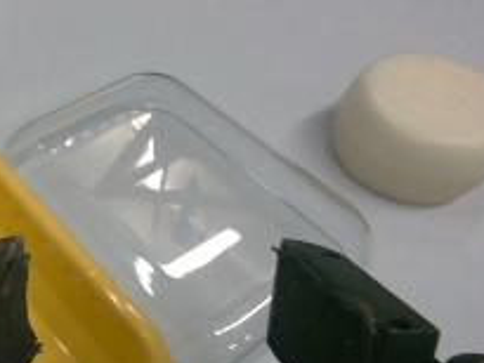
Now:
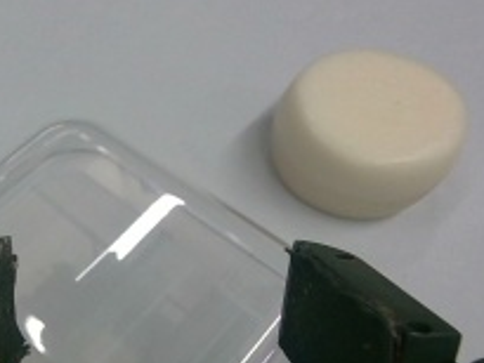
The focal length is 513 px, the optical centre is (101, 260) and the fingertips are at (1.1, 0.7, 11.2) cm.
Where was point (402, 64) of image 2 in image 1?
[464, 69]
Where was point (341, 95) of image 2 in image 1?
[405, 85]
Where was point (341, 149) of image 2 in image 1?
[402, 128]
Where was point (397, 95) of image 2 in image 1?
[458, 91]
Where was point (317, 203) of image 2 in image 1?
[372, 185]
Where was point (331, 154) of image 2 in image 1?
[392, 130]
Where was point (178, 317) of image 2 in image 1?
[225, 253]
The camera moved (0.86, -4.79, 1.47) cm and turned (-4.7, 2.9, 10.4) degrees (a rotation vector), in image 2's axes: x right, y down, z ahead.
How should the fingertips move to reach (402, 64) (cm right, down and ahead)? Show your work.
In image 1: (464, 69)
Lens distortion: small
With the camera's turn undone = (464, 69) rotated by (4.7, -2.9, -10.4) degrees = (396, -35)
Shift in y = -35 − 64 = -99 px
Pixels from centre = -35 − 260 = -295 px
Depth = (focal length × move down − pixels from centre × move ahead) ÷ shift = (513 × (-4.79) − (-295) × 1.47) ÷ (-99) = (-2457.27 − (-433.65)) ÷ (-99) = -2023.62 ÷ (-99) = 20.4 cm
Right of the camera ≈ 12.1 cm
Down from the camera ≈ -7.9 cm
Offset = (right, down, depth) − fingertips = (12.1, -7.9, 20.4) − (1.1, 0.7, 11.2) = (11.0, -8.6, 9.2) cm
Between the fingers? no
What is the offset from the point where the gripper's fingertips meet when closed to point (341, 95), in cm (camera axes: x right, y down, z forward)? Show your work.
In image 1: (405, 85)
Lens distortion: small
With the camera's turn undone = (405, 85) rotated by (4.7, -2.9, -10.4) degrees = (341, -9)
Shift in y = -9 − 95 = -104 px
Pixels from centre = -9 − 260 = -269 px
Depth = (focal length × move down − pixels from centre × move ahead) ÷ shift = (513 × (-4.79) − (-269) × 1.47) ÷ (-104) = (-2457.27 − (-395.43)) ÷ (-104) = -2061.84 ÷ (-104) = 19.8 cm
Right of the camera = (x − centre x) × depth ÷ focal length = (341 − 101) × 19.8 ÷ 513 = 9.3 cm
Down from the camera = (y − centre y) × depth ÷ focal length = (95 − 260) × 19.8 ÷ 513 = -6.4 cm
Offset = (right, down, depth) − fingertips = (9.3, -6.4, 19.8) − (1.1, 0.7, 11.2) = (8.2, -7.1, 8.6) cm
Between the fingers? no
